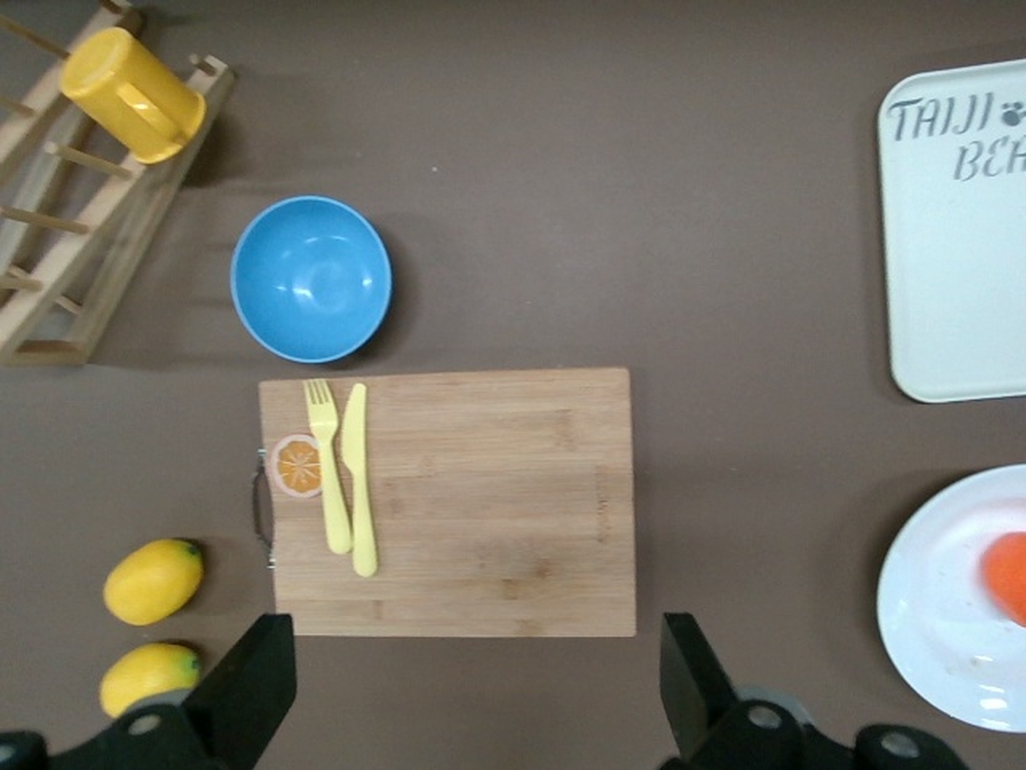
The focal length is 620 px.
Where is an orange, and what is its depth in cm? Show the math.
Position in the image: (1002, 565)
Edge pixels: (1003, 536), (1003, 611)
Size in the image = 611 − 536 = 75 px
Actual size ≈ 6.1 cm
Distance = focal length × actual size ÷ size in the image = 620 × 6.1 ÷ 75 = 50.4 cm
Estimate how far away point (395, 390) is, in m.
0.55
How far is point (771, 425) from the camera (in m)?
0.53
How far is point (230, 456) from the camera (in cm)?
58.0
